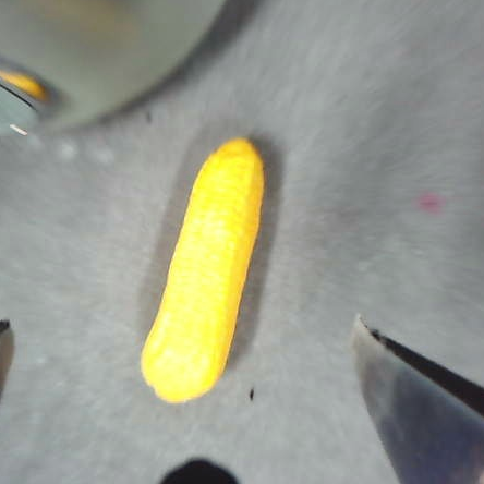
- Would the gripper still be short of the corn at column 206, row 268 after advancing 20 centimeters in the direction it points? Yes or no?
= no
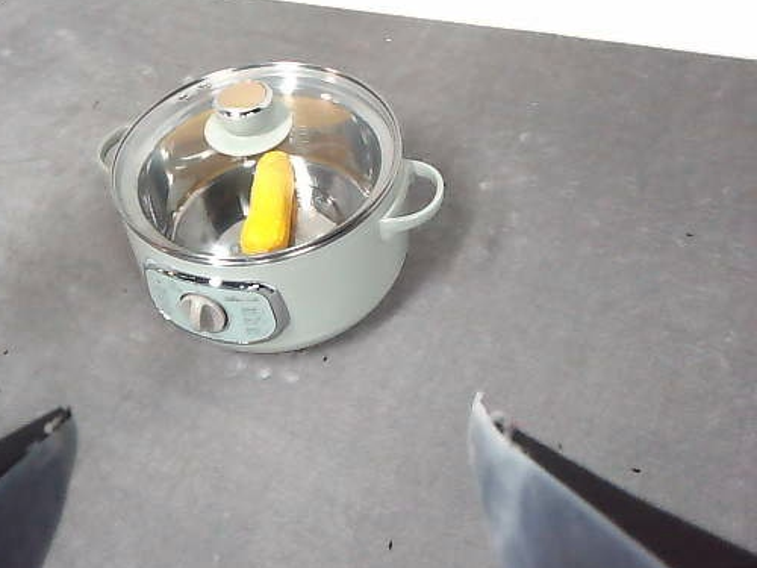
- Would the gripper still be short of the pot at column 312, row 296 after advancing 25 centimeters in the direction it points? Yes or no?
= yes
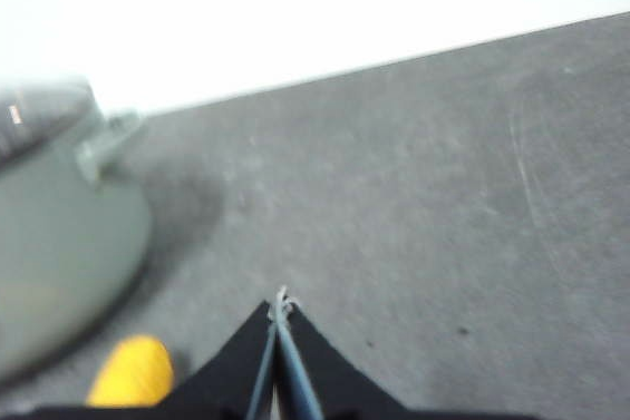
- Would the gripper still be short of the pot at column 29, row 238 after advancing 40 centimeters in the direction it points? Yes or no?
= no
